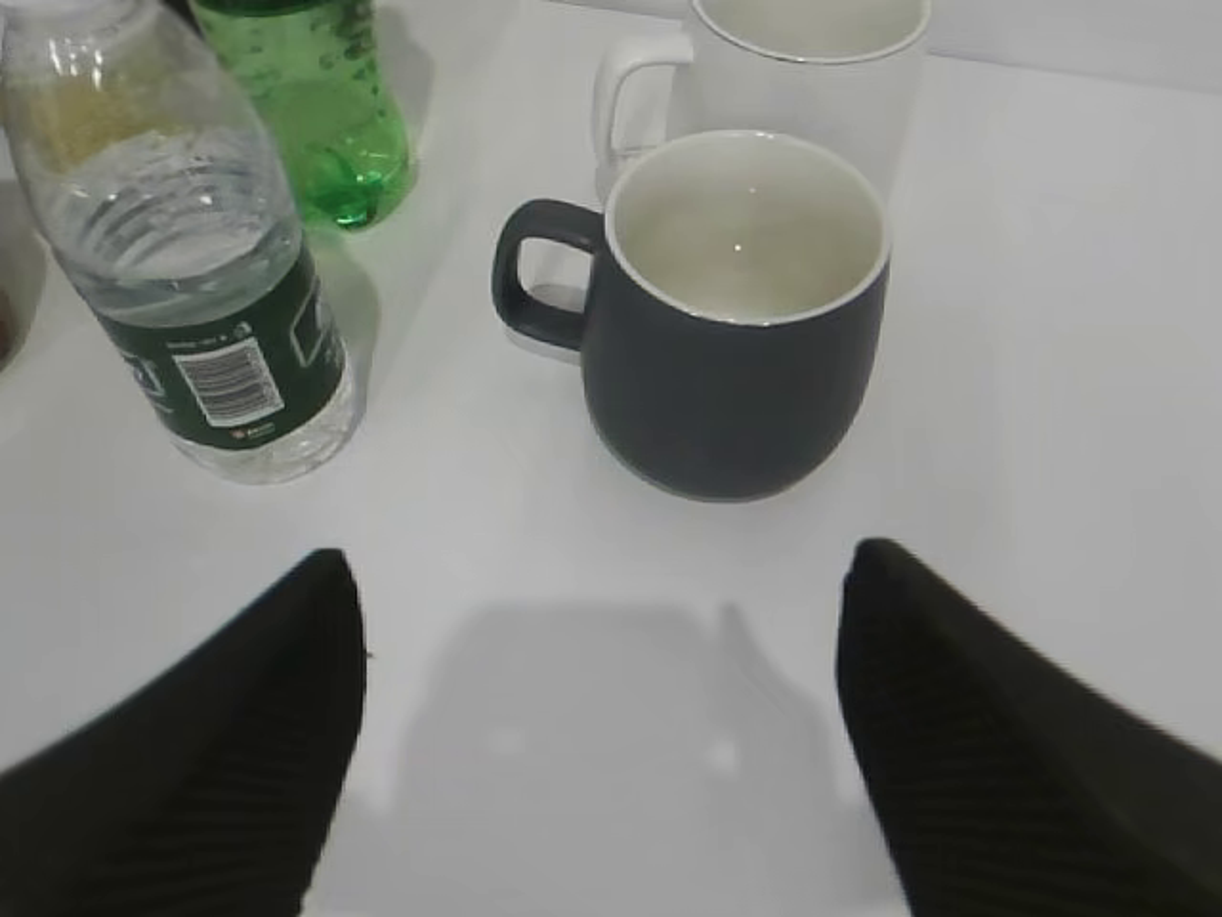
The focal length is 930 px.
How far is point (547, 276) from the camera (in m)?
0.335
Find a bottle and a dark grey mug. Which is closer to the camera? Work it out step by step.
Bottle: at (146, 161), depth ≈ 20.3 cm
Dark grey mug: at (722, 335), depth ≈ 22.4 cm
Compare the depths: 20.3 < 22.4
Closer to the camera: bottle
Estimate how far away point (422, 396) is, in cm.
30.6
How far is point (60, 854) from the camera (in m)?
0.061
